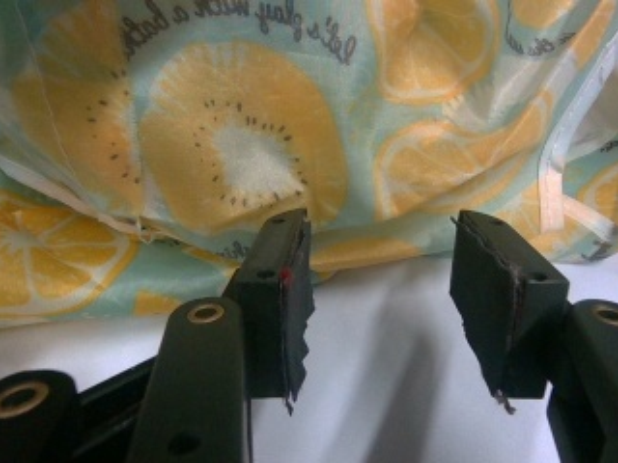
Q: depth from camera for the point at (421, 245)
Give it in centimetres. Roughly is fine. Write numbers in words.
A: eleven centimetres
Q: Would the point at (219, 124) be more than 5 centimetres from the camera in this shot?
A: yes
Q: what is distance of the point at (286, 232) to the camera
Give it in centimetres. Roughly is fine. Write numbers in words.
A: eight centimetres
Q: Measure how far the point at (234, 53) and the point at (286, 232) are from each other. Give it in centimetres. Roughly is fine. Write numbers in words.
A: four centimetres
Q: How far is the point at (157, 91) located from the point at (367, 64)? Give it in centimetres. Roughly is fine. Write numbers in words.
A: four centimetres
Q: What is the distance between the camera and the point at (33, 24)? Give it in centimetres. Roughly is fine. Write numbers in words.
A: seven centimetres
